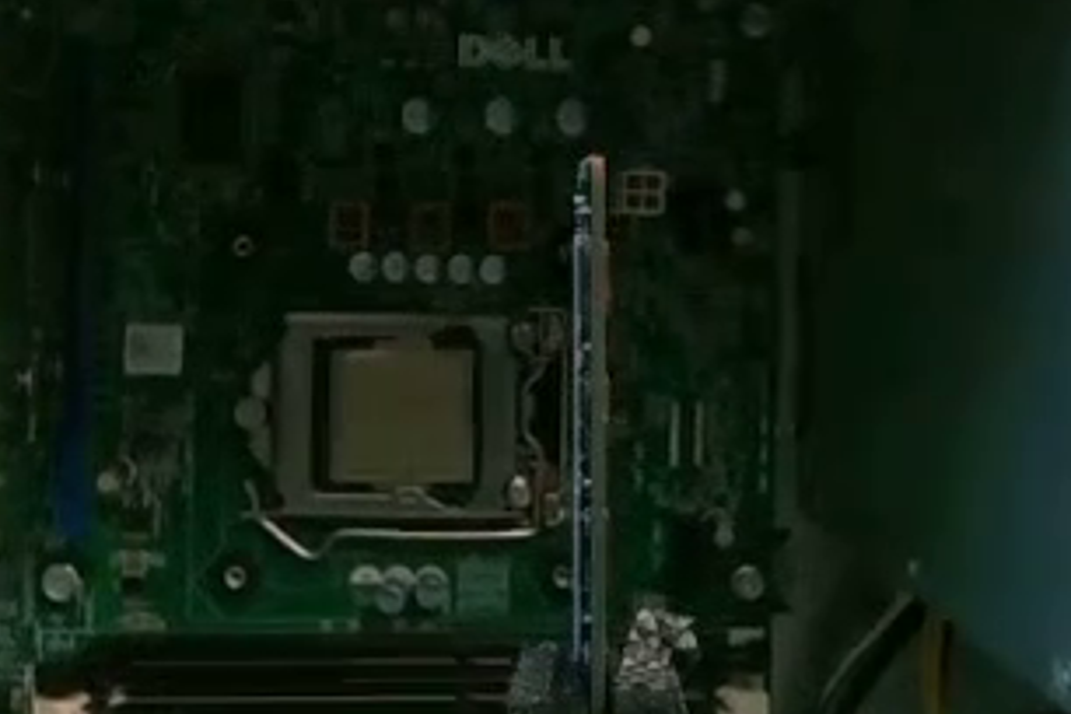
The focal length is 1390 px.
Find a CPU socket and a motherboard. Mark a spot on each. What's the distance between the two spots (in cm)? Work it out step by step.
CPU socket: at (397, 404), depth ≈ 31.5 cm
Motherboard: at (141, 334), depth ≈ 31.6 cm
Gap across the image ≈ 6.0 cm
Depth gap = 31.6 - 31.5 = 0.1 cm
Distance = sqrt(gap across the image^2 + depth gap^2) = sqrt(6.0^2 + 0.1^2) = 6.0 cm
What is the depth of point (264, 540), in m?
0.316
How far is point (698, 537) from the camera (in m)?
0.325
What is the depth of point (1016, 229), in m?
0.220
